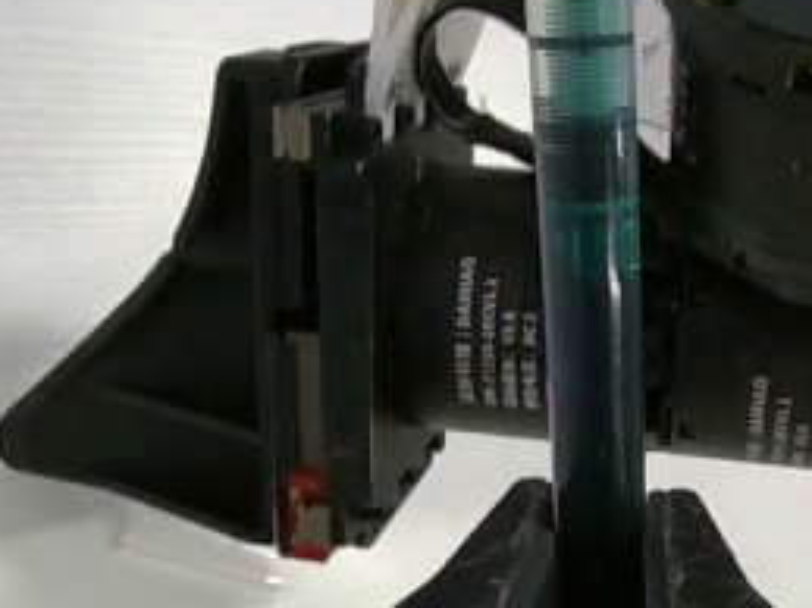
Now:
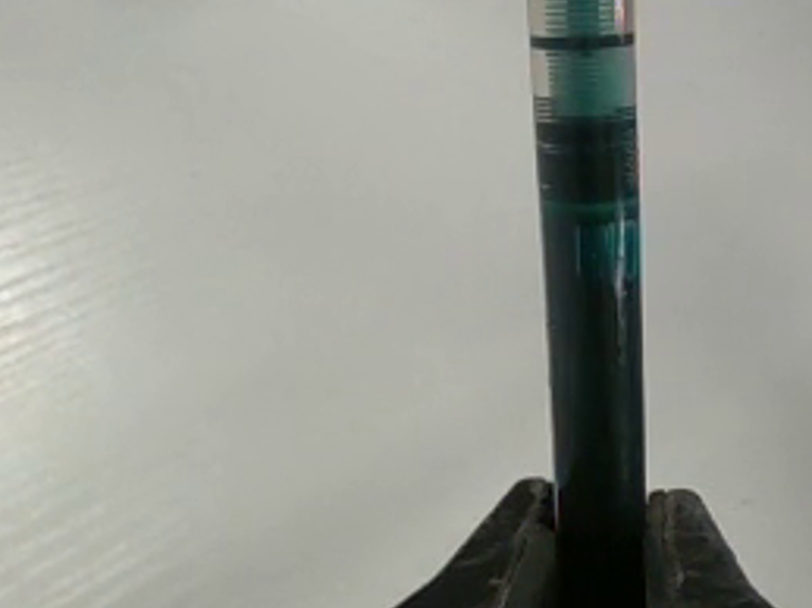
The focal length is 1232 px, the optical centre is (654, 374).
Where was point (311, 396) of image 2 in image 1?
hidden
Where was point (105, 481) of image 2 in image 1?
[427, 524]
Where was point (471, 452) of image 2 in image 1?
hidden
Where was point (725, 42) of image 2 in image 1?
out of view
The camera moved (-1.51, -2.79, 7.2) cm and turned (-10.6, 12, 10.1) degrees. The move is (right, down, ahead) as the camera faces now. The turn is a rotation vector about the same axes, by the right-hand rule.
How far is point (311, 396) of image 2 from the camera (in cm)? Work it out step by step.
Match in image 1: hidden, so can't triangulate
Depth by eye: about 33.2 cm
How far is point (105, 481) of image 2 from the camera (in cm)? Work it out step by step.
Match in image 1: (427, 524)
Lens distortion: small
With the camera's turn undone = (427, 524) rotated by (10.6, -12, -10.1) degrees = (161, 361)
Disparity in y = 361 - 481 = -120 px
Pixels from centre = 361 - 374 = -13 px
Depth = (focal length * move down - pixels from centre * move ahead) / disparity = (1232 * (-2.79) - (-13) * 7.2) / (-120) = (-3437.28 - (-93.6)) / (-120) = -3343.68 / (-120) = 27.9 cm
